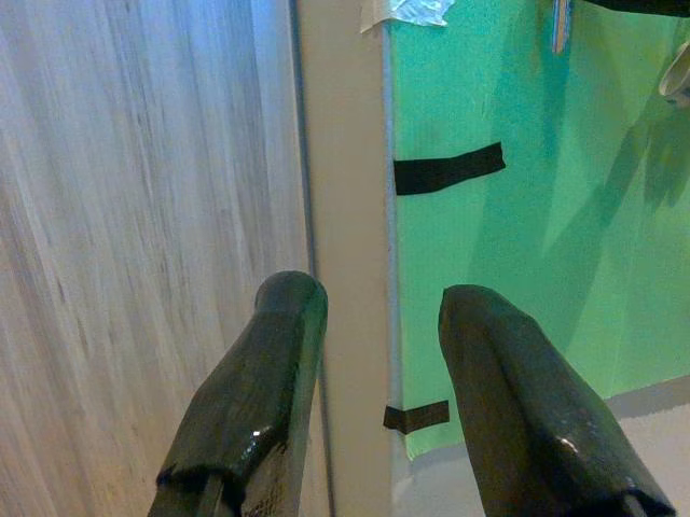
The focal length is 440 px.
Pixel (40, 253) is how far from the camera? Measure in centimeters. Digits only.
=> 29.5
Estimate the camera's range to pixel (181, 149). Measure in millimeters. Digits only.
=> 302
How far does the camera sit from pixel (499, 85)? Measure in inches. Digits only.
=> 7.8
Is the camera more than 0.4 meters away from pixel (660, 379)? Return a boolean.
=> False
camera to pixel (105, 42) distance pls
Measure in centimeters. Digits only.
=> 27.0
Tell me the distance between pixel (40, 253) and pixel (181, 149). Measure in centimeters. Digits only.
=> 12.0
